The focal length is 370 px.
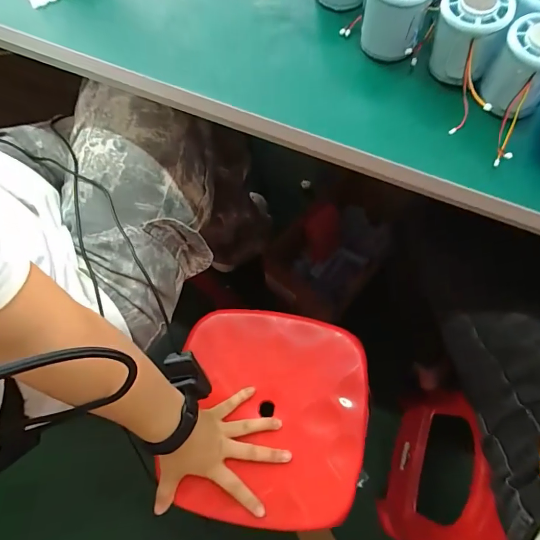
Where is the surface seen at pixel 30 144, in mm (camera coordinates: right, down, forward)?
(-305, -160, 505)

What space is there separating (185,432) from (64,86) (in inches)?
21.23

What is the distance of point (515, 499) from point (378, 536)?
0.554 metres

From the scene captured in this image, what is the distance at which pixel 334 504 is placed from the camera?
435mm

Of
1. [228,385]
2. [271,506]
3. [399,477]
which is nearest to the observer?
[271,506]

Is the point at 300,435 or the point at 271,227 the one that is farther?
the point at 271,227

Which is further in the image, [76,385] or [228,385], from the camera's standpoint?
[228,385]

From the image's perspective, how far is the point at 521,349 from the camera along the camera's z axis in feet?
1.235

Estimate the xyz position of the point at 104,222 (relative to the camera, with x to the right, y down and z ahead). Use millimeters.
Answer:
(-188, -53, 441)

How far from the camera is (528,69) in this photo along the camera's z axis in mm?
274

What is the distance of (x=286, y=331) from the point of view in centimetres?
52.8

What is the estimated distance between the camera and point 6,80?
1.941ft

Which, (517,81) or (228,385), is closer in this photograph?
(517,81)

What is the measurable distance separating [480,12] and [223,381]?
0.483 metres

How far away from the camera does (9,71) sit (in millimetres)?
587

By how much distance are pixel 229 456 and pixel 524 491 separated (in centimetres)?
33.4

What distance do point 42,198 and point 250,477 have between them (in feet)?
1.368

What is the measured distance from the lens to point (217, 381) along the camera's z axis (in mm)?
513

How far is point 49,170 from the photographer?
50.4cm

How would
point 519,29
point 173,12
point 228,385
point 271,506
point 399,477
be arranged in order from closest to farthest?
point 519,29 → point 173,12 → point 271,506 → point 228,385 → point 399,477

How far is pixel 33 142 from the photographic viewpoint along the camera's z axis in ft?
1.654

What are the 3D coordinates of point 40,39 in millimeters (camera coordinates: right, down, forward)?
(-220, -222, 382)

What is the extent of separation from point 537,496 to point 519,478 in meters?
0.021
